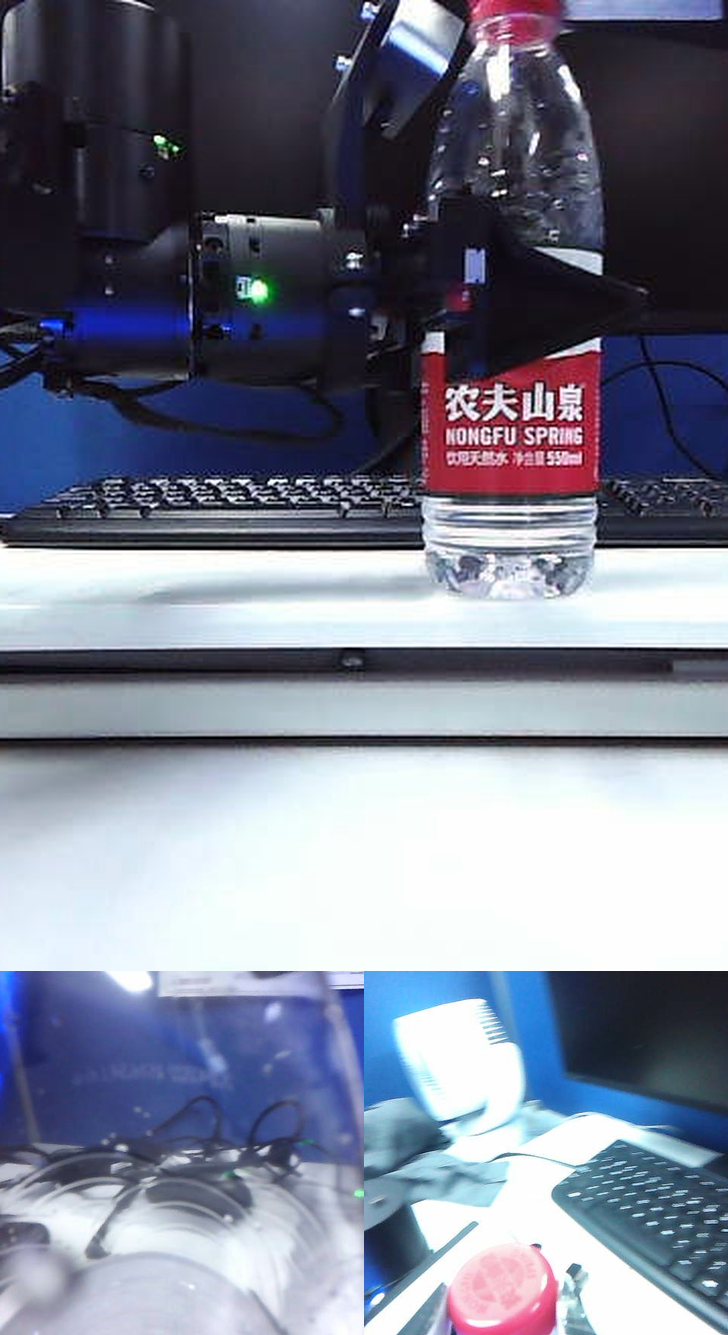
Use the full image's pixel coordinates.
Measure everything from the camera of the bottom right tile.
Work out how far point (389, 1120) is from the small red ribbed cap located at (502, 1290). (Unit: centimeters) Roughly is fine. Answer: 53 cm
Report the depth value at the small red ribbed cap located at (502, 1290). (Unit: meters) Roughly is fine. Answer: 0.09 m
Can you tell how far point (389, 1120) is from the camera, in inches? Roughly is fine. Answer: 22 in
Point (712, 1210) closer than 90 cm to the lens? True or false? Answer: true
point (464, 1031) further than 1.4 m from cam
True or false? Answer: false
